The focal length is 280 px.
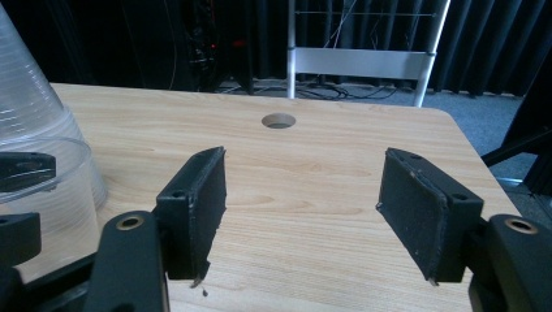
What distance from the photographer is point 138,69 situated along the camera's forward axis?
1432 mm

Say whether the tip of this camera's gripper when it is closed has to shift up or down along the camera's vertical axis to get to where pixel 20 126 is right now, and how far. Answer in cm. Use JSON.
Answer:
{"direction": "up", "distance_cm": 2.7}

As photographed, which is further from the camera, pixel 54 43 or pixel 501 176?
pixel 54 43

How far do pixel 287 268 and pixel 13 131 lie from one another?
21.8 cm

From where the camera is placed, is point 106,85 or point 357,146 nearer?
point 357,146

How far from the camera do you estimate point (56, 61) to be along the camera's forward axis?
134.8 cm

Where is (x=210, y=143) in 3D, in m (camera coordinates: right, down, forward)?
(-0.084, -0.015, 0.364)

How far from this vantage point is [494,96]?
77.18 inches

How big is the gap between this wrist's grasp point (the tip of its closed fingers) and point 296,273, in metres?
0.13

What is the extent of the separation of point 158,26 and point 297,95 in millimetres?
973

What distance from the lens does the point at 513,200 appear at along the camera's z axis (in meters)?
1.09

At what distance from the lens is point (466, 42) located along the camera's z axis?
1836mm

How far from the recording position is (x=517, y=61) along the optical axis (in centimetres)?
182.1

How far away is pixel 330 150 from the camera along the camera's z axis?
0.35 meters

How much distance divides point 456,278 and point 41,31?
5.715ft

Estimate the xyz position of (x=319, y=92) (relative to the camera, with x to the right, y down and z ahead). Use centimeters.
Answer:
(31.8, -45.0, 203.4)

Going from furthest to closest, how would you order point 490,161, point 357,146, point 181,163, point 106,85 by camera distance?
1. point 106,85
2. point 490,161
3. point 357,146
4. point 181,163

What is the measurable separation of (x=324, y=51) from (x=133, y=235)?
5.516 feet

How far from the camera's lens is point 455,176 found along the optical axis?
30.0 cm

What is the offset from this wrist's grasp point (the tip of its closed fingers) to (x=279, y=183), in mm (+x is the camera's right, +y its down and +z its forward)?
(-5, 23, 183)

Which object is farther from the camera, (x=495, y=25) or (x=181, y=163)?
(x=495, y=25)

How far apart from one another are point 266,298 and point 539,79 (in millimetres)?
1302

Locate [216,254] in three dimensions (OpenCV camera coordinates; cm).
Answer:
(-4.6, 7.8, 22.4)

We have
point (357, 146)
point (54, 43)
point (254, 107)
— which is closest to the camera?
point (357, 146)

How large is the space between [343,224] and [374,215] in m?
0.03

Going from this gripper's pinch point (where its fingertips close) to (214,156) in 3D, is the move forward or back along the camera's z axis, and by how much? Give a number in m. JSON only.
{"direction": "back", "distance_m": 0.019}

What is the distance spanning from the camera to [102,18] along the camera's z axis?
4.339ft
